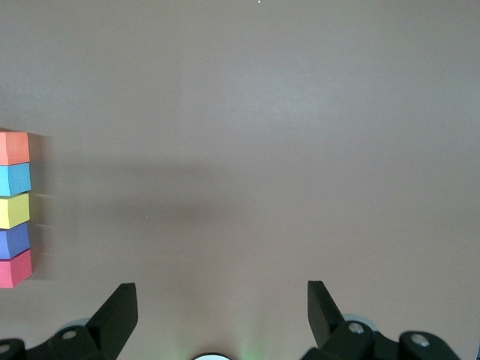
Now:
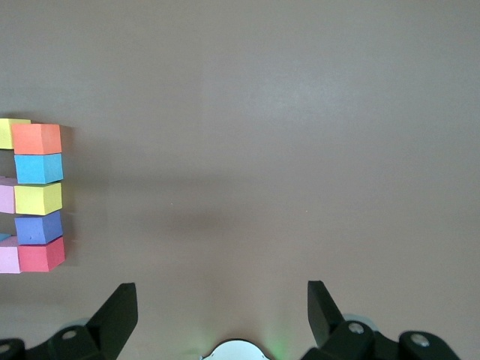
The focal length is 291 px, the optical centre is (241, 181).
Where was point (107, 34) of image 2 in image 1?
[80, 40]
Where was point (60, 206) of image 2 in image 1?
[27, 218]
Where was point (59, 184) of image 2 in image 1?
[26, 195]
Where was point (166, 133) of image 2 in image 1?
[141, 144]
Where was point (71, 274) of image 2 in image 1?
[39, 288]
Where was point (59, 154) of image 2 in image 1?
[27, 163]
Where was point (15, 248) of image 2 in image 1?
out of view
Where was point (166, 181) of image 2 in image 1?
[141, 194]
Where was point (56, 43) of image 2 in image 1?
[24, 46]
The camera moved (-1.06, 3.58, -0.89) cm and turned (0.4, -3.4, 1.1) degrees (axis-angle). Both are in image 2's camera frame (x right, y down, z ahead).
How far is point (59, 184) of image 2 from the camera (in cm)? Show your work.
Same point in image 1: (26, 195)
Lens distortion: small
Corrected for the turn = (26, 195) rotated by (-0.4, 3.4, -1.1) degrees = (52, 200)
Disparity in y = 200 - 184 = 16 px
Pixels from centre = 200 - 181 = 19 px
Depth = (focal length * move down - pixels from centre * move ahead) / disparity = (291 * 3.58 - 19 * (-0.89)) / 16 = (1041.78 - (-16.91)) / 16 = 1058.69 / 16 = 66.2 cm
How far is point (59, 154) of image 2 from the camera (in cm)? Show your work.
Same point in image 1: (27, 163)
Lens distortion: small
Corrected for the turn = (27, 163) rotated by (-0.4, 3.4, -1.1) degrees = (52, 170)
Disparity in y = 170 - 154 = 16 px
Pixels from centre = 170 - 181 = -11 px
Depth = (focal length * move down - pixels from centre * move ahead) / disparity = (291 * 3.58 - (-11) * (-0.89)) / 16 = (1041.78 - 9.79) / 16 = 1031.99 / 16 = 64.5 cm
